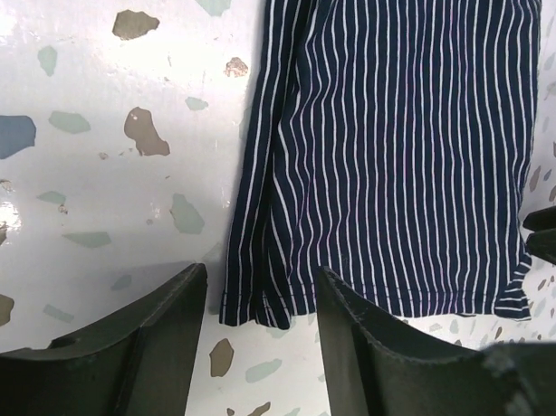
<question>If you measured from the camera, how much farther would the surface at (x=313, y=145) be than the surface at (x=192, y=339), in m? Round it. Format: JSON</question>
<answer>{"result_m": 0.04}</answer>
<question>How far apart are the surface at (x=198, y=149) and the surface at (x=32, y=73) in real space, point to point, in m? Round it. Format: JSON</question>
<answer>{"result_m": 0.06}</answer>
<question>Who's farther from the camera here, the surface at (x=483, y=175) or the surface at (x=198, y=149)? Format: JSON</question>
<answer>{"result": "surface at (x=483, y=175)"}</answer>
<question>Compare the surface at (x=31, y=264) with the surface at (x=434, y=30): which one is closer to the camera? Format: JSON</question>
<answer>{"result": "surface at (x=31, y=264)"}</answer>
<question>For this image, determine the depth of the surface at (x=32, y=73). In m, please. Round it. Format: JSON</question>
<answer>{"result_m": 0.11}</answer>
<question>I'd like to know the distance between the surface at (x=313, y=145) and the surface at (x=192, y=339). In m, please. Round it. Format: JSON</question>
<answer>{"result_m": 0.10}</answer>
